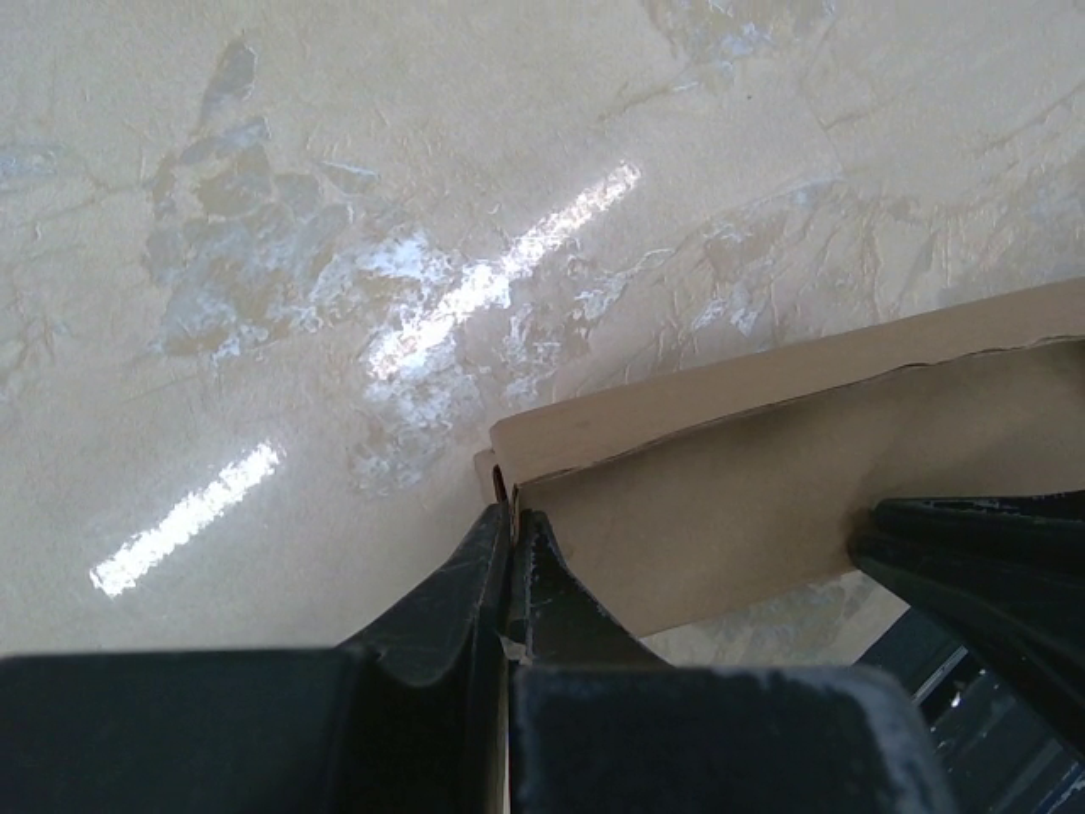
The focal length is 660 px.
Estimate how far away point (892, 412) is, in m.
0.177
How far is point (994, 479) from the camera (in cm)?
18.0
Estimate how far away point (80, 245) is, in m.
0.228
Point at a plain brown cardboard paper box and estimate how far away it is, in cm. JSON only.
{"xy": [702, 492], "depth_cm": 16.6}
